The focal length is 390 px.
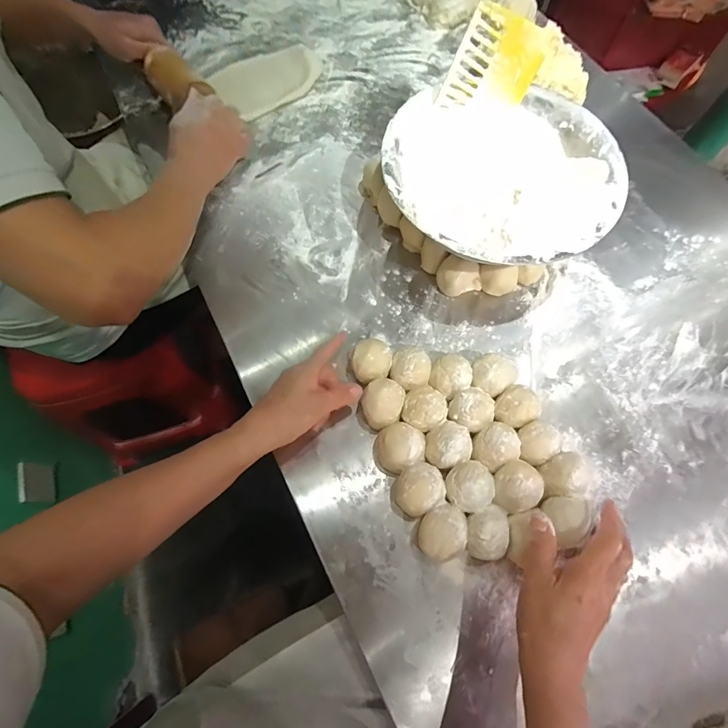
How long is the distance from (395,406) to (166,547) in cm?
96.3

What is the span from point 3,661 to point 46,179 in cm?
38.3

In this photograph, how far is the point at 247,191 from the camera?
0.604 metres

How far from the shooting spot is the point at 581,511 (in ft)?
1.264

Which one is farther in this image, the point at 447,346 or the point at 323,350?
the point at 447,346

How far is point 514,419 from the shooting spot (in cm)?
43.2

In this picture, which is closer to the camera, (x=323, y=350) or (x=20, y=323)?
(x=323, y=350)

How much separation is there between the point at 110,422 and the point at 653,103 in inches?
104.24

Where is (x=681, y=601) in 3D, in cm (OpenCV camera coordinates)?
(33.6, 25.1, 41.1)

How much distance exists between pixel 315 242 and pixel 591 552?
1.618 feet

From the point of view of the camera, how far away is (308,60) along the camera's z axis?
691mm

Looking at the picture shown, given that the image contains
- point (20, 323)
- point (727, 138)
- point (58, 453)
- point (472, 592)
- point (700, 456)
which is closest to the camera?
point (472, 592)

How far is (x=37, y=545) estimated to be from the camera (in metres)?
0.317

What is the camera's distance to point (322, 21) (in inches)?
29.30

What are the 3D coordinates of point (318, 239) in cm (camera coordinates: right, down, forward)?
(-6.6, -18.2, 57.0)

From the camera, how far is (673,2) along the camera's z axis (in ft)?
4.437

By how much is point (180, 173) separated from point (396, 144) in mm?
274

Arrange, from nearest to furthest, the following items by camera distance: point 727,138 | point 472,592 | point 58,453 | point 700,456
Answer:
point 472,592 < point 700,456 < point 58,453 < point 727,138

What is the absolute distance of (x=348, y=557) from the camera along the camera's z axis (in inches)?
16.99

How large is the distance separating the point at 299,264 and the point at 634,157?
2.141 feet

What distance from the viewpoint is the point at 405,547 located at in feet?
1.399

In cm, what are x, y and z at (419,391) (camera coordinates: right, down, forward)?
(6.4, 3.1, 44.6)

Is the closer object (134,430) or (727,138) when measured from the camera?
(134,430)
